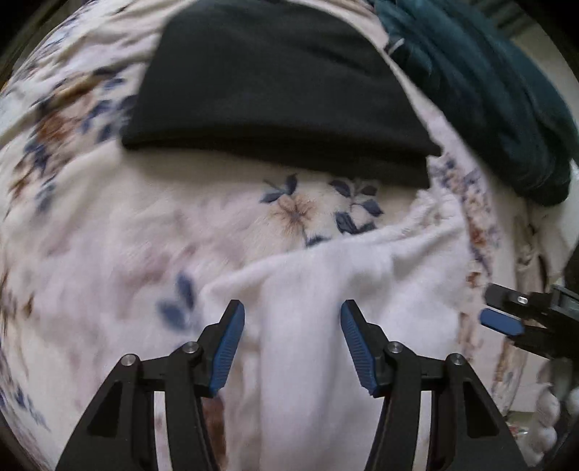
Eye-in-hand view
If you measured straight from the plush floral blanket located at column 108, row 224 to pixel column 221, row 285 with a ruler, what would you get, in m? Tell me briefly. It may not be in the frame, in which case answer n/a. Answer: About 0.104 metres apart.
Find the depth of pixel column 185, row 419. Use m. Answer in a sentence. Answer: I'd estimate 0.042 metres.
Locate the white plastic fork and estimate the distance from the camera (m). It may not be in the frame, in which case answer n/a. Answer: n/a
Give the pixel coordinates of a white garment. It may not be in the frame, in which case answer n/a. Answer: column 325, row 301
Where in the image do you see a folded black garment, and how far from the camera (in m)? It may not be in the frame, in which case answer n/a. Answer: column 274, row 83, 0.140 metres
